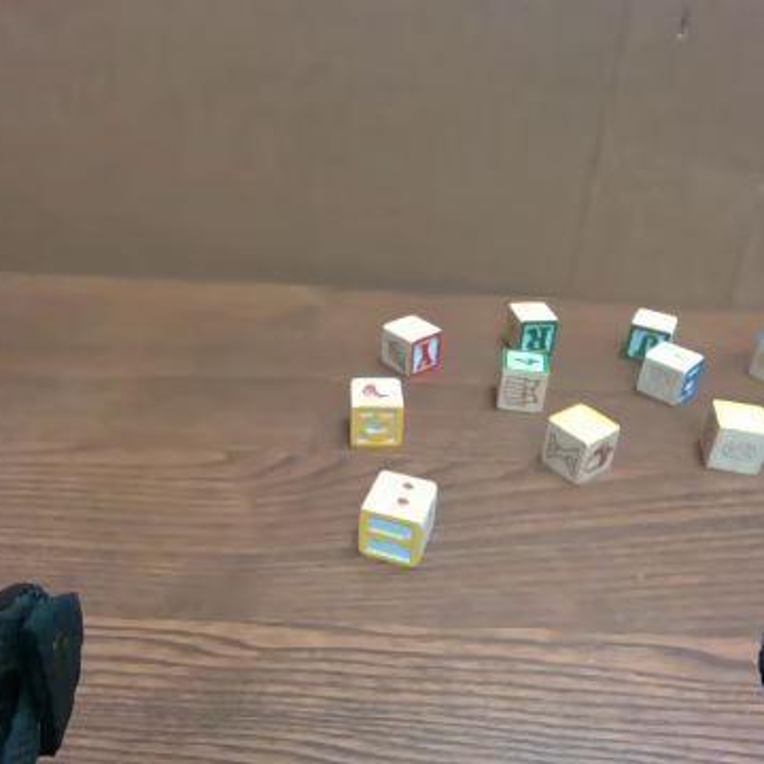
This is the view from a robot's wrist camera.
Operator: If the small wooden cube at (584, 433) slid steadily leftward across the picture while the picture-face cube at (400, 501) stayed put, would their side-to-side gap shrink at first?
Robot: Yes.
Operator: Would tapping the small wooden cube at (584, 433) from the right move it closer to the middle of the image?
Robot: Yes.
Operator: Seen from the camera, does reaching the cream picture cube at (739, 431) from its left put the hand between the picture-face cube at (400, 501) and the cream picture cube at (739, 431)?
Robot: Yes.
